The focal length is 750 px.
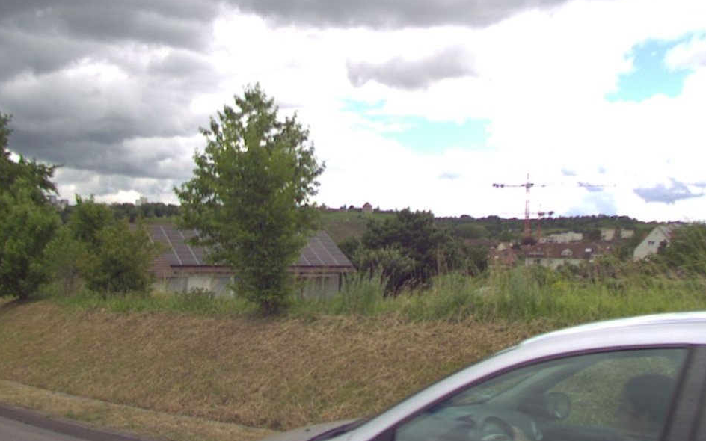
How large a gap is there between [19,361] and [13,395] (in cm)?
412

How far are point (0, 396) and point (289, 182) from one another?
5179 mm

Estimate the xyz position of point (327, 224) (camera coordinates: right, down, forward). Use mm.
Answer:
(-522, 76, 14629)

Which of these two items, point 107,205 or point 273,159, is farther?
point 107,205

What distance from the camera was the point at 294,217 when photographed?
11.7 meters

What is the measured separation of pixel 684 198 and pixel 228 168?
8.08m

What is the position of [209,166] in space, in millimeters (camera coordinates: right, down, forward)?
(-2759, -1005, 14157)

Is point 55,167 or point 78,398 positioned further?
point 55,167

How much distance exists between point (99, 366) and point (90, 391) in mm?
1099

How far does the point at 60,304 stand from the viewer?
1754 cm

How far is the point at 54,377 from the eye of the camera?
39.9 ft

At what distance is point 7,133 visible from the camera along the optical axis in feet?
163

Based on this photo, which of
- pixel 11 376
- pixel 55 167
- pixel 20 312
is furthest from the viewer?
pixel 55 167

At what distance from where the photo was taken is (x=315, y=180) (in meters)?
14.9

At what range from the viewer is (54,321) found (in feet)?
51.8

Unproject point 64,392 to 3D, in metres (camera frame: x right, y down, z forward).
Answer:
(-4.53, 2.62, 11.18)

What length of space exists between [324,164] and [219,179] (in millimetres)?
2261

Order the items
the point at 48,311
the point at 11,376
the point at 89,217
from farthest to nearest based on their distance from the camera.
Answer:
the point at 89,217, the point at 48,311, the point at 11,376

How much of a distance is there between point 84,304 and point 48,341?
1.46m

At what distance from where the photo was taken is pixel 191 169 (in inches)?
585

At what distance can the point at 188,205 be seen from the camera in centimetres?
1489

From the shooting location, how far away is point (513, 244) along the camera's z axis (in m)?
10.3

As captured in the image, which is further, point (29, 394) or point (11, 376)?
point (11, 376)
